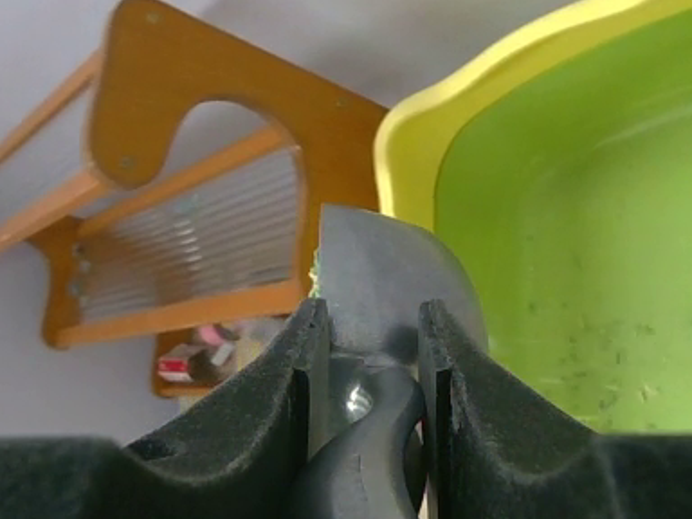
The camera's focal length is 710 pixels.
the depth at the spot at <564, 426>?
A. 1.6 in
B. 12.5 in
C. 3.2 in
D. 6.3 in
C.
the depth at the spot at <559, 339>?
A. 11.2 in
B. 31.8 in
C. 53.7 in
D. 18.8 in
D.
the depth at the spot at <348, 391>?
A. 9.4 in
B. 5.0 in
C. 2.6 in
D. 17.9 in
B.
the depth at the spot at <53, 164>?
A. 34.1 in
B. 22.0 in
B.
the depth at the spot at <581, 40>?
A. 8.2 in
B. 14.6 in
B.
